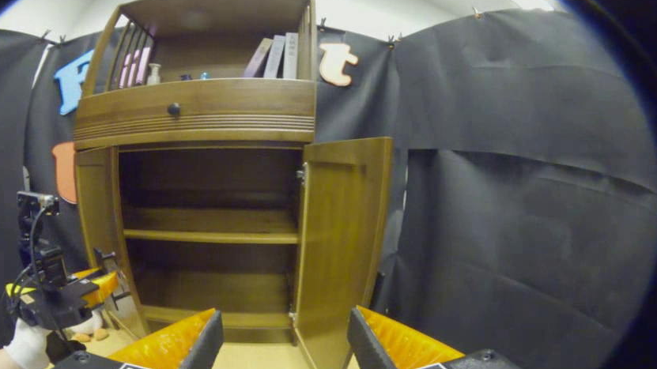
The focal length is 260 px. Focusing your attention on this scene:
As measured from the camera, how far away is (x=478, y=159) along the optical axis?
0.829 m

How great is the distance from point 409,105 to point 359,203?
3.635ft

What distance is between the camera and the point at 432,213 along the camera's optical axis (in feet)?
3.428

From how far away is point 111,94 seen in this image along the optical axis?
1.232ft

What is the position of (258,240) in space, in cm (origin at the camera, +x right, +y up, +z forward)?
(-15.0, -13.8, 52.0)

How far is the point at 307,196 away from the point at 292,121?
17.6 centimetres

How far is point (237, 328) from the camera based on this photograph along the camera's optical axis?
21.00 inches

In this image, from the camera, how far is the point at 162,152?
768 mm

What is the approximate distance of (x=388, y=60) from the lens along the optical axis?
127.7cm

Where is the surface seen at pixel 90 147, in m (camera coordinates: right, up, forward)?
(-0.513, 0.121, 0.369)

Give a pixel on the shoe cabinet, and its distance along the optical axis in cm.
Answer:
(207, 186), 83.8 cm

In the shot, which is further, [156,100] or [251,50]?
[251,50]

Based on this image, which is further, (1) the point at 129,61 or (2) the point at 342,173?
(1) the point at 129,61

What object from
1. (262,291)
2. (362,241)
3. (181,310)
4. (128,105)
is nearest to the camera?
(362,241)

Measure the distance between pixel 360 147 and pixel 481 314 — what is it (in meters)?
0.882

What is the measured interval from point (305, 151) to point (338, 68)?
2.877 feet

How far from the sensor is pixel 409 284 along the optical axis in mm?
1121

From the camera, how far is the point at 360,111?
1.208 metres
